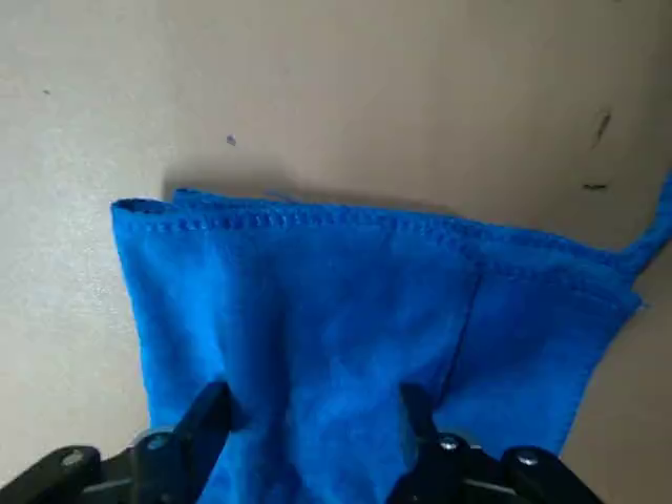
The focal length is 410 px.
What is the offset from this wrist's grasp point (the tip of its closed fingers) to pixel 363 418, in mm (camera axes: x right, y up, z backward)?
(19, -9, 0)

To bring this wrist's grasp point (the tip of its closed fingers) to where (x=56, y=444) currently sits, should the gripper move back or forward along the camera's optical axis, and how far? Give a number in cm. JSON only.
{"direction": "forward", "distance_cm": 2.2}

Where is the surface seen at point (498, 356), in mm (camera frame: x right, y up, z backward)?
(59, -38, -149)

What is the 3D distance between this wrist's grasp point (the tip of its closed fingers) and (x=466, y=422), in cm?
6.0

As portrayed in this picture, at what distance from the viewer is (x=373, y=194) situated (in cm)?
13.7

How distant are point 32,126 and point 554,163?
0.17 metres

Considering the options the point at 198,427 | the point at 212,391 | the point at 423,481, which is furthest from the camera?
the point at 212,391

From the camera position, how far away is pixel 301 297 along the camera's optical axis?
0.450 feet

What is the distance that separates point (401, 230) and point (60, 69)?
11.9 centimetres

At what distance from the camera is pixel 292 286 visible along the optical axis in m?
0.13

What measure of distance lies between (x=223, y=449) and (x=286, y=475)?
2.9 cm

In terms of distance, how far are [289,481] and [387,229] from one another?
11.3cm

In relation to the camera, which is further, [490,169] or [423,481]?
[490,169]

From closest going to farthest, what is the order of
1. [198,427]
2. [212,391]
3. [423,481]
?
[423,481], [198,427], [212,391]

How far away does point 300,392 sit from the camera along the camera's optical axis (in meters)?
0.15

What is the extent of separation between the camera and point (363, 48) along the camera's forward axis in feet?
0.40

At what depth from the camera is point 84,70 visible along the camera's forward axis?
12.6 centimetres

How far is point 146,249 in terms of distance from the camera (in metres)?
0.12

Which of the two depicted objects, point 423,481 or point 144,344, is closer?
point 423,481

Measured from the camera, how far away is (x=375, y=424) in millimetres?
157

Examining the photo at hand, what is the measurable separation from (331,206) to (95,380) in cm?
12.3

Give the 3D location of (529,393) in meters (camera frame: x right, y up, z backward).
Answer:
(0.074, -0.054, -0.155)

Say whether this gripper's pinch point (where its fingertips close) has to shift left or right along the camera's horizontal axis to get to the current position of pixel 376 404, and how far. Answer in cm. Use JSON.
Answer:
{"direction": "right", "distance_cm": 2.3}

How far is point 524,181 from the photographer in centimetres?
13.4

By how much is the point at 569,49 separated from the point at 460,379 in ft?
0.38

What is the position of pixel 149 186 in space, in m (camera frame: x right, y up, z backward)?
(-0.064, 0.023, -0.138)

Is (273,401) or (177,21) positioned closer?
(177,21)
